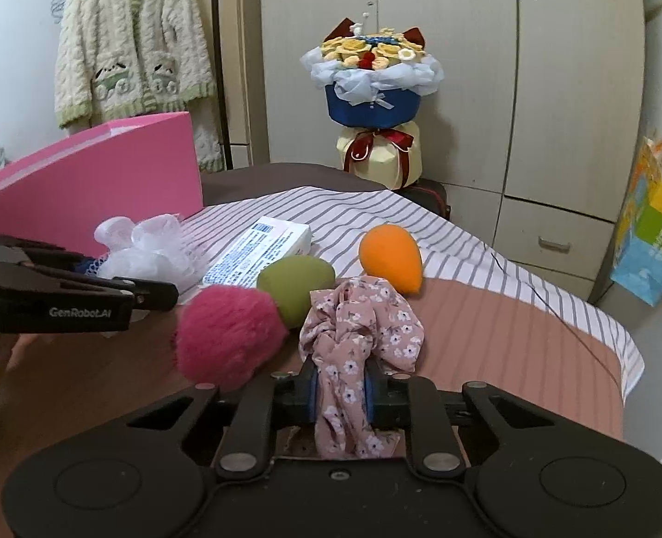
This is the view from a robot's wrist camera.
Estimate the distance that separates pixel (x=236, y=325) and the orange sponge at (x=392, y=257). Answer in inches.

Around 4.3 in, point to point.

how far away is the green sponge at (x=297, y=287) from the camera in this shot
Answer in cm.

Looks like 18.7 cm.

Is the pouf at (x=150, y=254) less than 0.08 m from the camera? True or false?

false

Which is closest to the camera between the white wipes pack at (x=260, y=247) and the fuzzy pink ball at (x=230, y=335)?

Looks like the fuzzy pink ball.

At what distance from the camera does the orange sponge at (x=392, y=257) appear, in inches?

8.6 in from the camera.

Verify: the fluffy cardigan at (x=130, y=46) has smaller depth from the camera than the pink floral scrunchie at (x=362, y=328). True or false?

false

